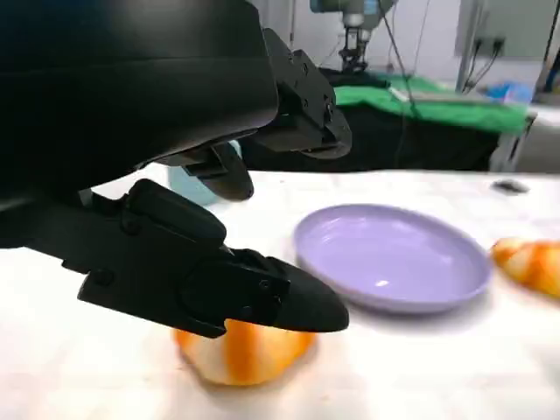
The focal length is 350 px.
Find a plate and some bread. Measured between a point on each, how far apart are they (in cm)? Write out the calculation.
Plate: pixel (391, 258), depth ≈ 37.7 cm
Bread: pixel (254, 353), depth ≈ 21.4 cm
Gap in the image plane ≈ 14.1 cm
Depth gap = 37.7 − 21.4 = 16.3 cm
Total distance = √(gap in the image plane² + depth gap²) = √(14.1² + 16.3²) = 21.6 cm
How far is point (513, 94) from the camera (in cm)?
116.8
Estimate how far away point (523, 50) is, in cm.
117.7
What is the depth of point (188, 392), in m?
0.220
